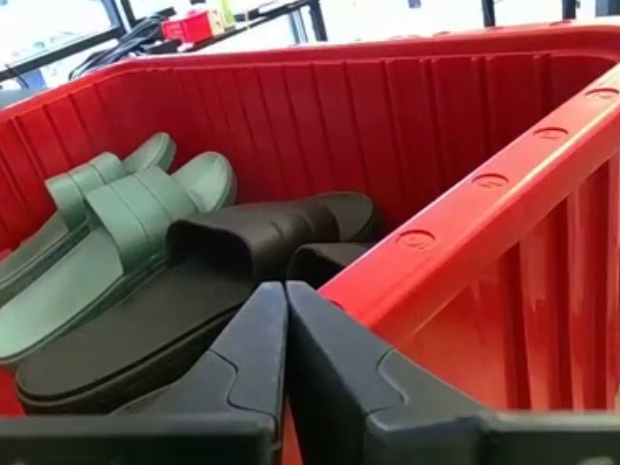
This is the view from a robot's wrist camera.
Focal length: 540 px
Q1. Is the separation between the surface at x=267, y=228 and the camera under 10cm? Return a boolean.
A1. False

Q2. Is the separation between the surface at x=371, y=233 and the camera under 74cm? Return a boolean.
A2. True

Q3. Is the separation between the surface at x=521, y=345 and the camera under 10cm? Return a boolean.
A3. False

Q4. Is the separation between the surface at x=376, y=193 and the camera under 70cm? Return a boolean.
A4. True

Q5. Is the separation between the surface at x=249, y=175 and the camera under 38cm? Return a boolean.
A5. False

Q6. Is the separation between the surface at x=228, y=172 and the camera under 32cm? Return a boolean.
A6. False

